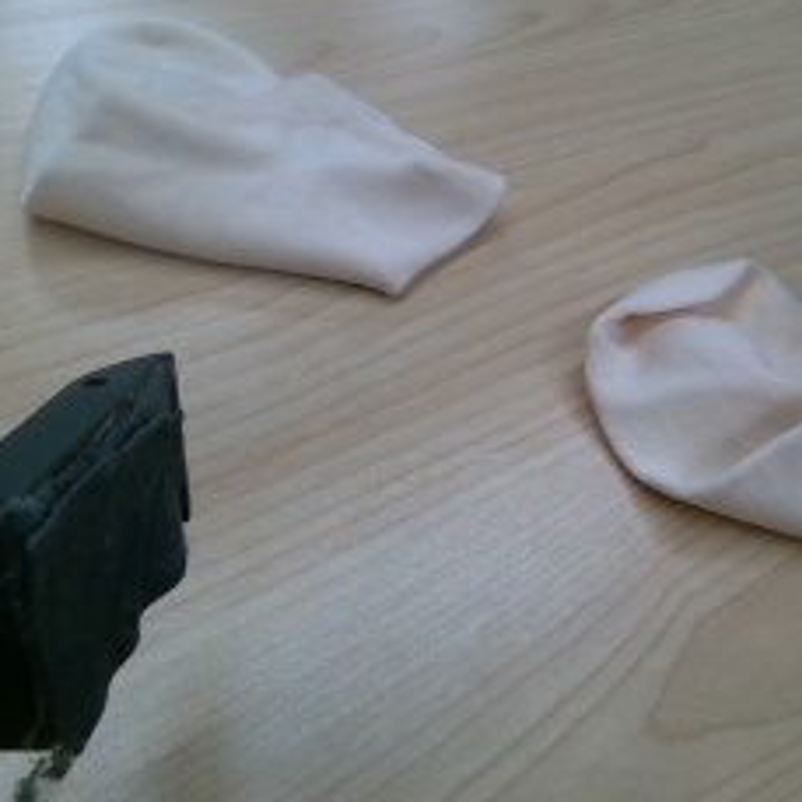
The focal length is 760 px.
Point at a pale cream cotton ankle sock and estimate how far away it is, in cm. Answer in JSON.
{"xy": [208, 159], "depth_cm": 17.9}
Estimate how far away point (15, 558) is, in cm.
6.3
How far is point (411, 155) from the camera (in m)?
0.199
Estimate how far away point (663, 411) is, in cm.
16.9
